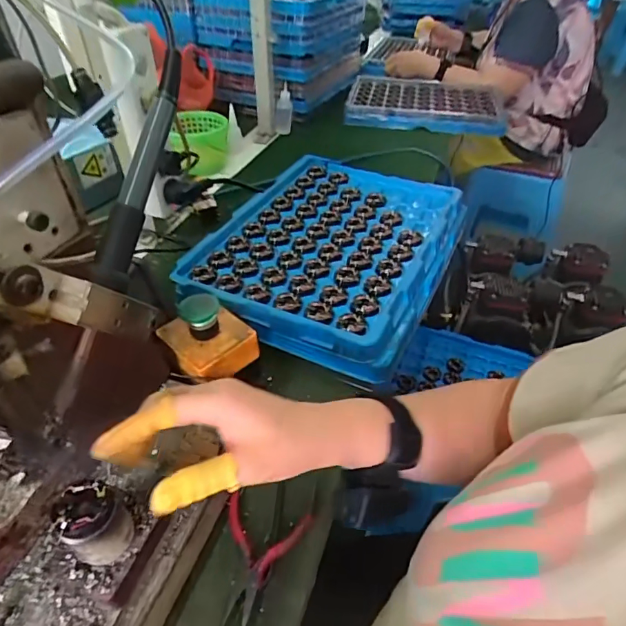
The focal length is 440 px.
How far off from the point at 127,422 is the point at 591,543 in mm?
261

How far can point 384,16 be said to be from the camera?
2.137 metres

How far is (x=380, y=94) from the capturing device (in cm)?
113.8

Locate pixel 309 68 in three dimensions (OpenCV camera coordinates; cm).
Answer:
(-0.7, -53.6, 97.5)

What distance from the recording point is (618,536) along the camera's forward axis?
205mm

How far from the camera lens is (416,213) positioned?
657mm

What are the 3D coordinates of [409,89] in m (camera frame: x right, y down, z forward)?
(0.259, -0.597, 1.190)

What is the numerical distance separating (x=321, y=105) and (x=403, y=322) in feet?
2.573

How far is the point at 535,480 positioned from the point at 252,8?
3.347 ft

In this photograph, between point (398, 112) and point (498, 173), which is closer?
point (398, 112)

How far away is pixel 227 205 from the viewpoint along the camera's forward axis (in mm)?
777

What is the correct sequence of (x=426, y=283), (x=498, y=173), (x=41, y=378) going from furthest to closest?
(x=498, y=173)
(x=426, y=283)
(x=41, y=378)

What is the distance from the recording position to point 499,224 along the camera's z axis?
5.543ft

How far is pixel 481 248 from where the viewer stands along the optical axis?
3.405ft

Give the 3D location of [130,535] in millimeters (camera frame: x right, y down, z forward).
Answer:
(-115, 140, 280)

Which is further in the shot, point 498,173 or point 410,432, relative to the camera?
point 498,173

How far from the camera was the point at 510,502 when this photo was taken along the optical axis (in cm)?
26.5

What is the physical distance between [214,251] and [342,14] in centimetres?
86.4

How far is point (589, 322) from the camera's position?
2.939ft

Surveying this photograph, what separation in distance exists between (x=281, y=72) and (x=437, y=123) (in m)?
0.373

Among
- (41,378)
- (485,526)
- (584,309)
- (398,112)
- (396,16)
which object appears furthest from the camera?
(396,16)

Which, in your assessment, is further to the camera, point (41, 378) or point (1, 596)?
point (1, 596)

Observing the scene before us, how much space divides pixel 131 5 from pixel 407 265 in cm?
102.1
